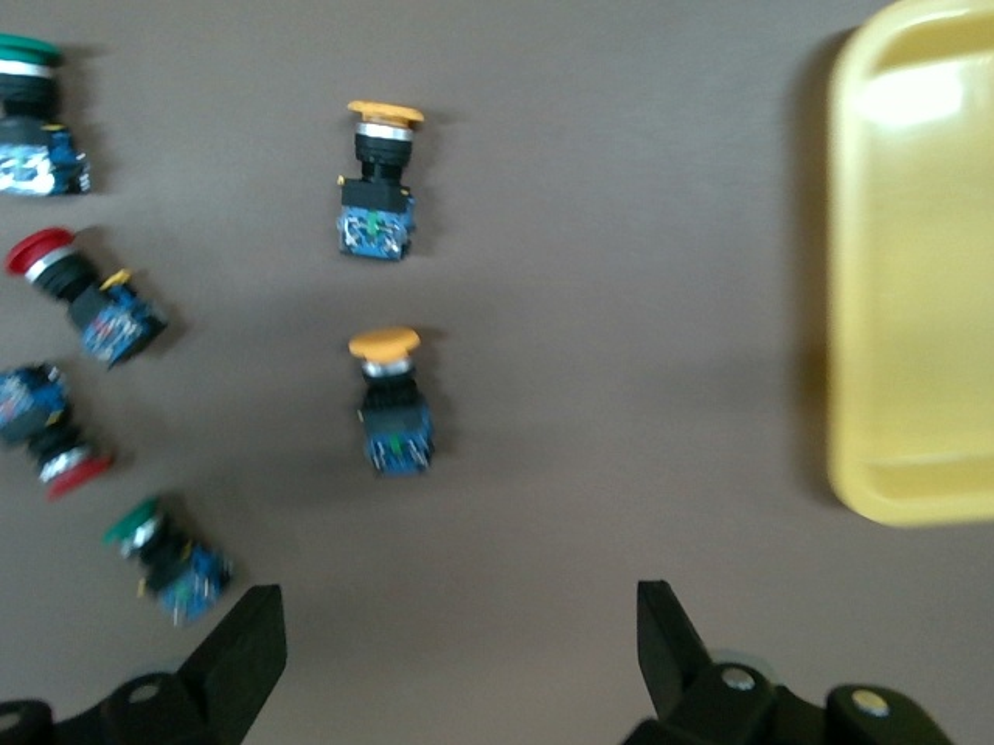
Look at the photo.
> Along the approach vector, what's the offset from the TCP to the yellow tray near (x=912, y=84)? Use cm. Number only.
15.6
> For alignment with the yellow tray near (x=912, y=84), is a left correction of the hand required? (Y/N)
N
> Align with the yellow-capped button near (x=384, y=345): left or right?
left
